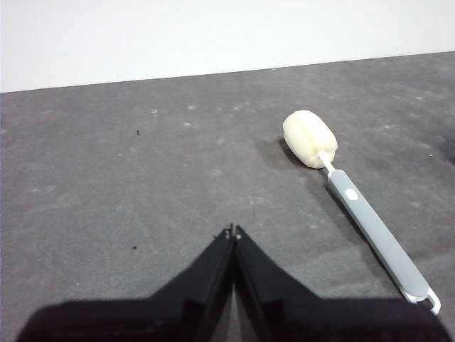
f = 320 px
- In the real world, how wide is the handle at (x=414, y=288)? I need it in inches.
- 0.7 inches
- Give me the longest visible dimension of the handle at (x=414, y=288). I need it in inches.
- 5.9 inches
